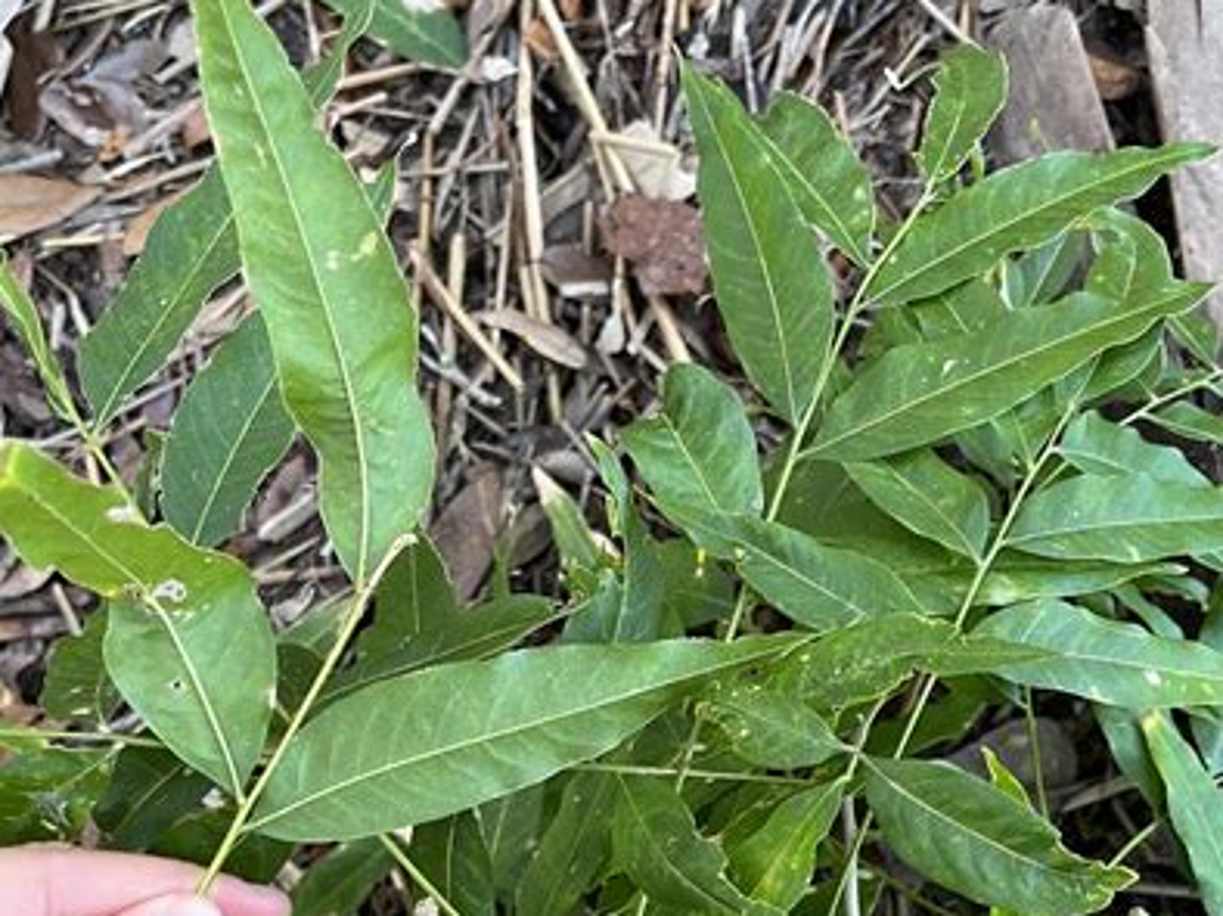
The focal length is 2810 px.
The estimated distance from the green leaflet at (318, 277) to the wood chip at (1047, 85) is thirty-five centimetres.
